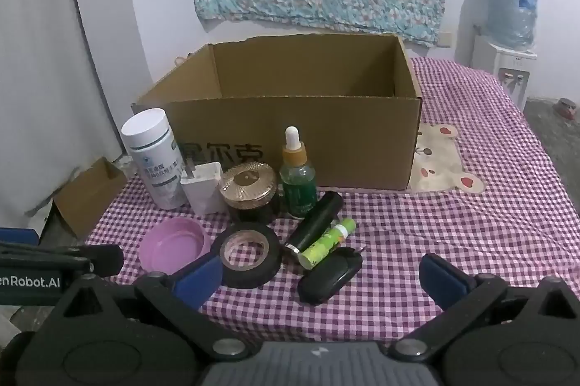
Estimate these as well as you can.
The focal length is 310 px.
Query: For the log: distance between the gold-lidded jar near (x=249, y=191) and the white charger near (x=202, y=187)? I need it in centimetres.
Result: 5.8 centimeters.
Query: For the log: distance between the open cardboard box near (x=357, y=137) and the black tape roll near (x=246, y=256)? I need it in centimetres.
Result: 16.1 centimeters.
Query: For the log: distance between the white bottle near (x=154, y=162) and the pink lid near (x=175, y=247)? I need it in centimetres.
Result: 9.4 centimeters.
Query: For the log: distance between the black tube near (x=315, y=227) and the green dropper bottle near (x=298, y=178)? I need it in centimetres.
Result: 4.9 centimeters.
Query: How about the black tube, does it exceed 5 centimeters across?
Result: No.
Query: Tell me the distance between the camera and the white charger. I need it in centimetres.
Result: 30.7 centimeters.
